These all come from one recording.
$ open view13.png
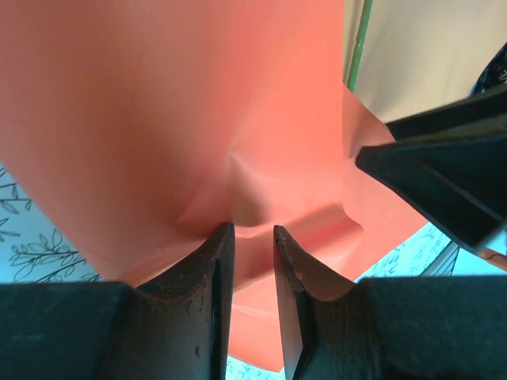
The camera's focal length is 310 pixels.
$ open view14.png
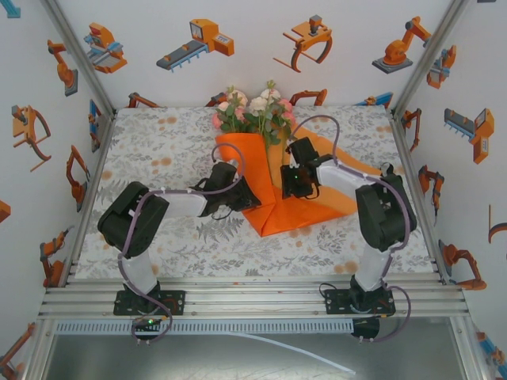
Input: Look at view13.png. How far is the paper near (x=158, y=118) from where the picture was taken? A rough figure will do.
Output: The camera's distance to the paper near (x=158, y=118) comes out to 11 cm.
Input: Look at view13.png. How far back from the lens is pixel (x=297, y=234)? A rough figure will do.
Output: The camera sees pixel (x=297, y=234) at a depth of 17 cm.
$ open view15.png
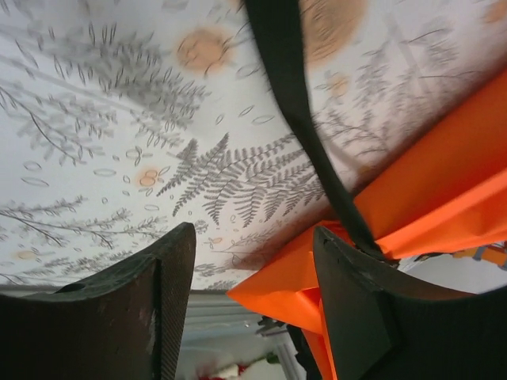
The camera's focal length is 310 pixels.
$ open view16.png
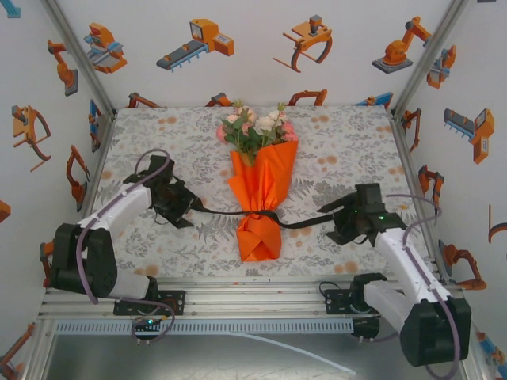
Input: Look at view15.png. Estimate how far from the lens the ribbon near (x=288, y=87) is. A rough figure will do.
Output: The depth of the ribbon near (x=288, y=87) is 16 cm.
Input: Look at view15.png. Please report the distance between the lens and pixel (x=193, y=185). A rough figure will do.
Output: By my estimate, pixel (x=193, y=185) is 20 cm from the camera.
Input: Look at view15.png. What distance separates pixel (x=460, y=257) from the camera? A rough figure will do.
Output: The distance from the camera to pixel (x=460, y=257) is 75 cm.
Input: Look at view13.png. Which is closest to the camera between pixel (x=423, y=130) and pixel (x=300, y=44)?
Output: Comparing how far pixel (x=423, y=130) and pixel (x=300, y=44) are from the camera, the nearer is pixel (x=300, y=44).
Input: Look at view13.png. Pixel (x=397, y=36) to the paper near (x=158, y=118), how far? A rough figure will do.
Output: As the crow flies, pixel (x=397, y=36) to the paper near (x=158, y=118) is 20 cm.
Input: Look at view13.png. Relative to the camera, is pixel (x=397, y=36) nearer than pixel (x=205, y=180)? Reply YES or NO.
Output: NO
